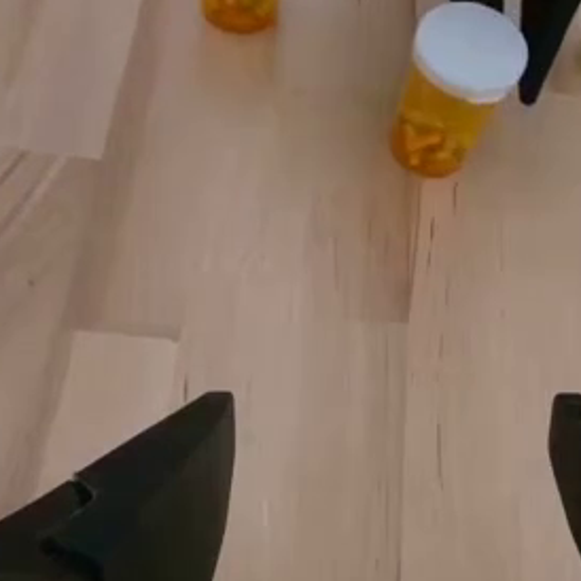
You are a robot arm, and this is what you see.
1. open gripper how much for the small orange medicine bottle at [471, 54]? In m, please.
0.037
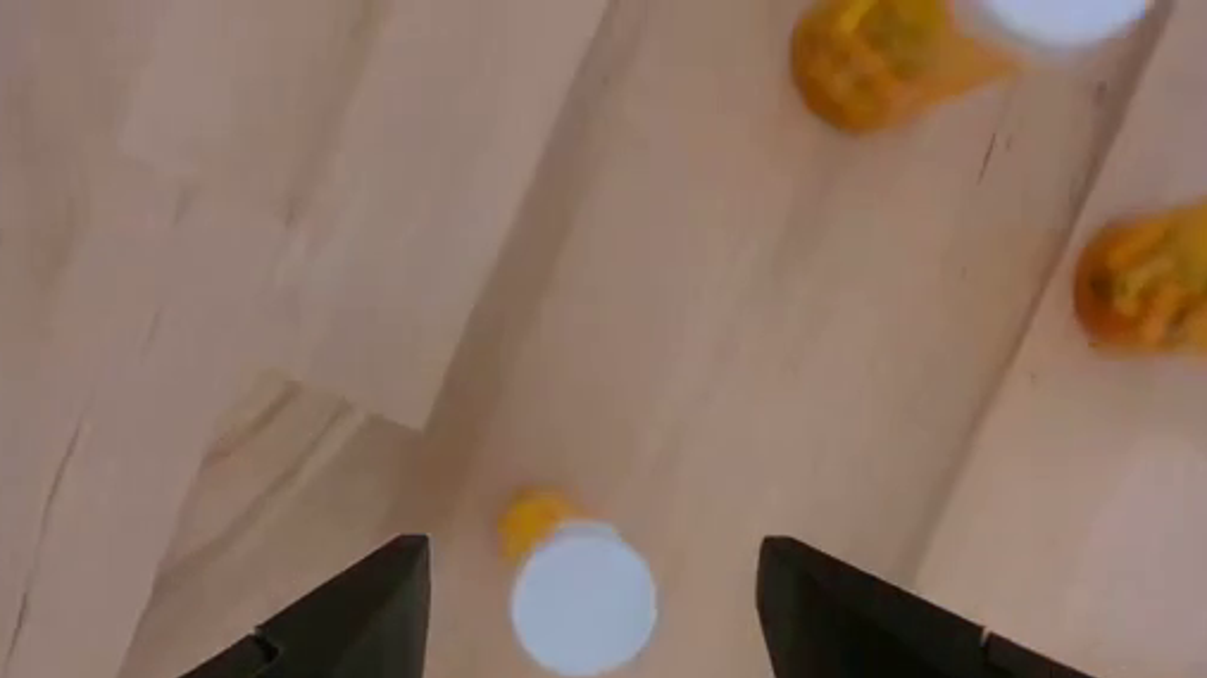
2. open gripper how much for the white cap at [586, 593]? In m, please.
0.026
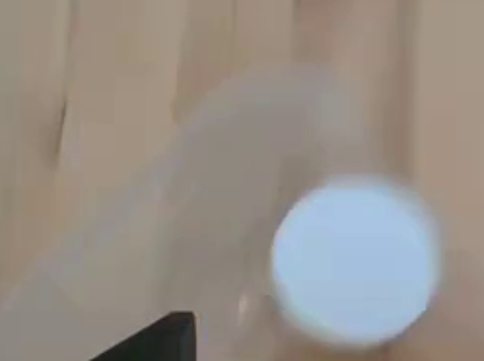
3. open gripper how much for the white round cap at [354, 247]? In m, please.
0.044
